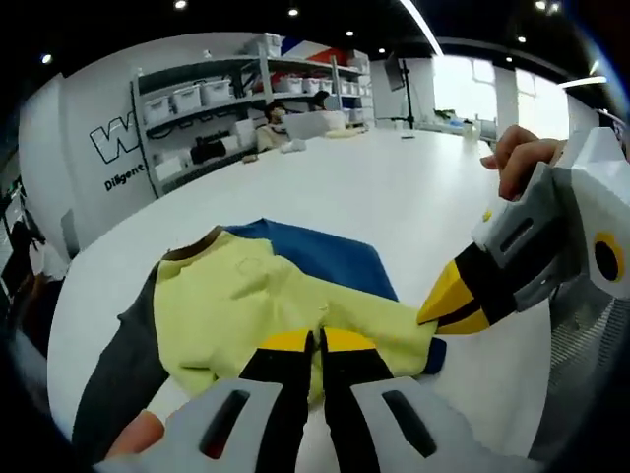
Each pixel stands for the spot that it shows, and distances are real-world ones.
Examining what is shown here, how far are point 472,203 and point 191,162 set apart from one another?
2.17 m

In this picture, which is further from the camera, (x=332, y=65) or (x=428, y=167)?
(x=332, y=65)

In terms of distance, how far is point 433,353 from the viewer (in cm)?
12.9

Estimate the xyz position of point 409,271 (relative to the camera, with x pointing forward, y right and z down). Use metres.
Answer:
(0.232, 0.108, 0.041)

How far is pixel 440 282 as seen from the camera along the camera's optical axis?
120mm

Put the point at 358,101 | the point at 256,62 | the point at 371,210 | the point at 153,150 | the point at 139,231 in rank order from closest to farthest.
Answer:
the point at 371,210 < the point at 139,231 < the point at 153,150 < the point at 256,62 < the point at 358,101

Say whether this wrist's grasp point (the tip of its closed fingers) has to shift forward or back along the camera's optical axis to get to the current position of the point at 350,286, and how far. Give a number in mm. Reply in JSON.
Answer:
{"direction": "forward", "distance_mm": 95}

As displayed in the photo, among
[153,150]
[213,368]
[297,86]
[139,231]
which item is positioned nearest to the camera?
[213,368]

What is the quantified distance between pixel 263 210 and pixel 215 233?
0.13 m

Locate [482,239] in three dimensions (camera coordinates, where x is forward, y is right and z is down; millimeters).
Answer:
(94, 94, 2)

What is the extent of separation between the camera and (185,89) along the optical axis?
128.6 cm

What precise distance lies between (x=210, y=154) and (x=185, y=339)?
2.08m

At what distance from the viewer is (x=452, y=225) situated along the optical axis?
0.30m

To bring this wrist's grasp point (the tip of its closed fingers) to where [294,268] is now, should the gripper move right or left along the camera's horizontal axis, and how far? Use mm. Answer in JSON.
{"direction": "left", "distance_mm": 26}

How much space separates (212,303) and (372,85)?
5433mm

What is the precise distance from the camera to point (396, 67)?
1395 mm

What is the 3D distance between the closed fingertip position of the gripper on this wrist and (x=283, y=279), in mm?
109

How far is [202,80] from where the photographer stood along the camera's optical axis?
180.5 cm

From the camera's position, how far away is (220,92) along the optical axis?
1572 millimetres

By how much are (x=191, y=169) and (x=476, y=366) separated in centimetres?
218.5

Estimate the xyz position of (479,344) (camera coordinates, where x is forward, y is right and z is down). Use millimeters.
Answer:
(133, 151, 101)

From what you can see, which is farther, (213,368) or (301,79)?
(301,79)

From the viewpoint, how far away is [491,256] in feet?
0.30

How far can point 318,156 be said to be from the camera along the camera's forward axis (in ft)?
2.62

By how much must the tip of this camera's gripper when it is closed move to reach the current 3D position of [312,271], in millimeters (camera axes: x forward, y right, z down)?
(120, -6, -10)

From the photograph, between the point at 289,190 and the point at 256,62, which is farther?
the point at 256,62

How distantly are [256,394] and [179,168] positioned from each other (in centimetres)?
211.8
